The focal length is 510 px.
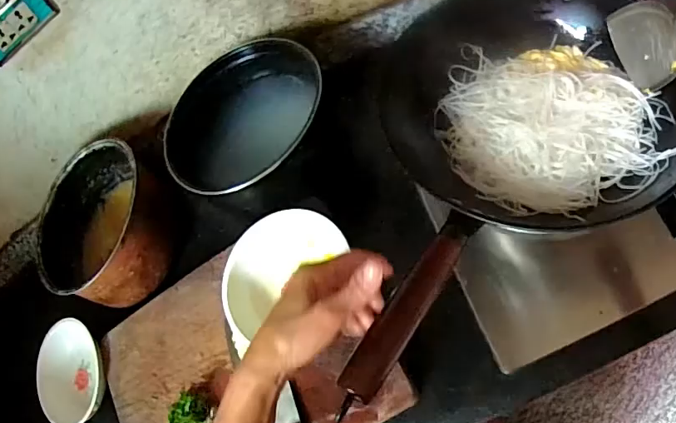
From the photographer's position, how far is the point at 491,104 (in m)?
0.565

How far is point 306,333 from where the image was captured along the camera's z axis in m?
0.356

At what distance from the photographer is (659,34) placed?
47.1cm

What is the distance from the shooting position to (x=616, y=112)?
507 mm

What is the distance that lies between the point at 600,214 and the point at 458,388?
10.25 inches

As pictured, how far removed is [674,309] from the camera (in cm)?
48.2

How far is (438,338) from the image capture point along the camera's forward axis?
575 mm

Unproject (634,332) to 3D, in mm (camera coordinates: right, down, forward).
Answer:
(333, 139, 496)

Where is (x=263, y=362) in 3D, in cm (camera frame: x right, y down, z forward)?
(-5.9, 10.6, 35.9)

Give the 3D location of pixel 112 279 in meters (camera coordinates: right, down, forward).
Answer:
(-0.328, 0.084, 0.672)

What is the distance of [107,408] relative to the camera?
2.530 feet

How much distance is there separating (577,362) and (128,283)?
62.3 cm

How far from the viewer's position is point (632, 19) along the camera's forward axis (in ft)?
1.621

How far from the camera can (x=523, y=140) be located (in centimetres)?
51.3
